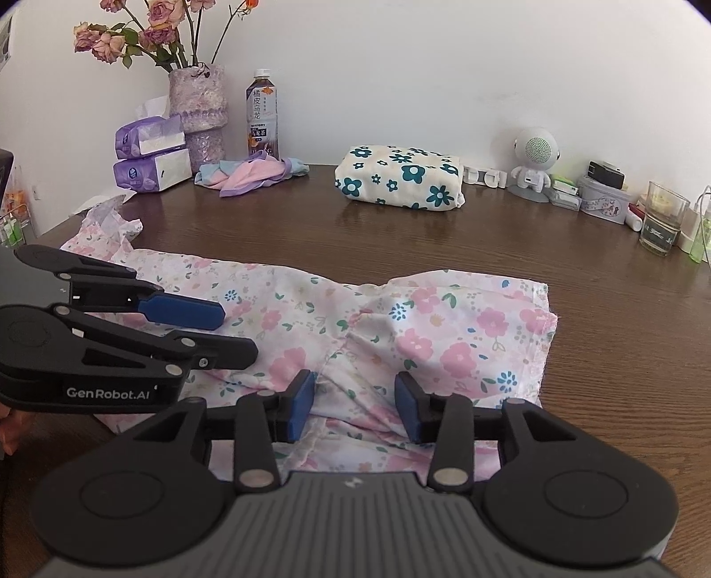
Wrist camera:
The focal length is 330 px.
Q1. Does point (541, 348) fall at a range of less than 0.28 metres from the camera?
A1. yes

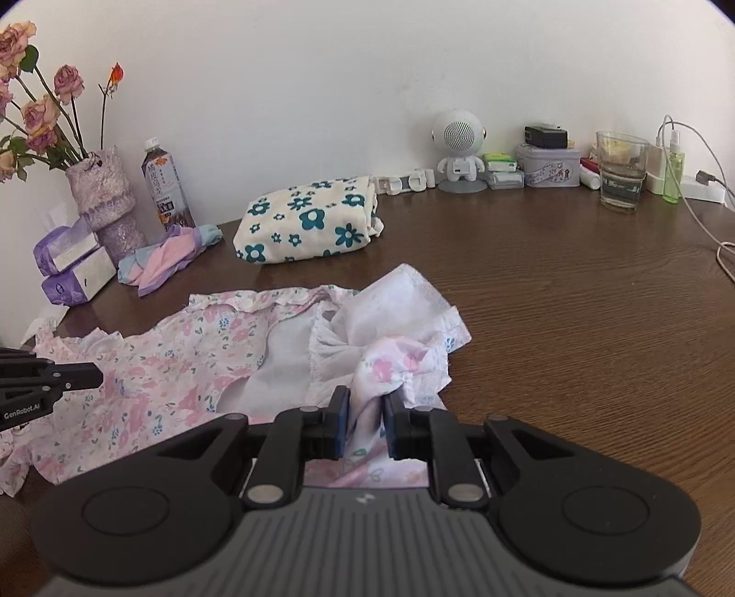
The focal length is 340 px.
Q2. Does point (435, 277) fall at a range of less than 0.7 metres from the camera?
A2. yes

